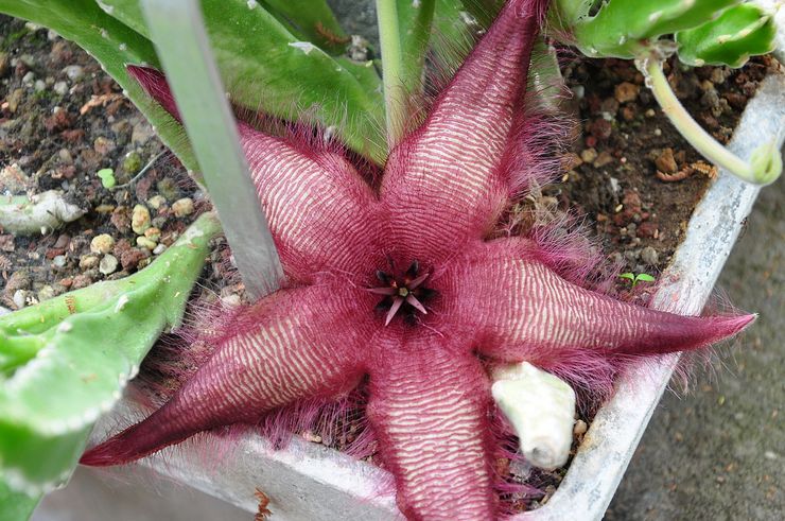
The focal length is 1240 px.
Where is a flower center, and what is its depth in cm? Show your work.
Pixel: (402, 293)
Endpoints: (378, 309), (430, 274)
Apparent size = sqrt((430 - 378)^2 + (309 - 274)^2) = 63 px
Actual size: about 1.8 cm
Depth = focal length * actual size / apparent size = 1240 * 1.8 / 63 = 35.4 cm
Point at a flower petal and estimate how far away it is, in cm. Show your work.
Pixel: (561, 311)
Endpoints: (442, 290), (739, 330)
Apparent size = sqrt((739 - 442)^2 + (330 - 290)^2) = 300 px
Actual size: about 8.3 cm
Depth = focal length * actual size / apparent size = 1240 * 8.3 / 300 = 34.3 cm
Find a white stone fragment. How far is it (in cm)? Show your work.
Pixel: (537, 412)
Endpoints: (511, 364), (563, 464)
Apparent size = sqrt((563 - 511)^2 + (464 - 364)^2) = 113 px
Actual size: about 2.9 cm
Depth = focal length * actual size / apparent size = 1240 * 2.9 / 113 = 31.8 cm
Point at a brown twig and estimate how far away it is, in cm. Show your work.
Pixel: (688, 172)
Endpoints: (657, 177), (716, 168)
Apparent size = sqrt((716 - 657)^2 + (177 - 168)^2) = 60 px
Actual size: about 2.0 cm
Depth = focal length * actual size / apparent size = 1240 * 2.0 / 60 = 41.3 cm
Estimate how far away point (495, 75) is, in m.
0.352
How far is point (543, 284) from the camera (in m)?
0.350
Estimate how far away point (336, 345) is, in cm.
35.0
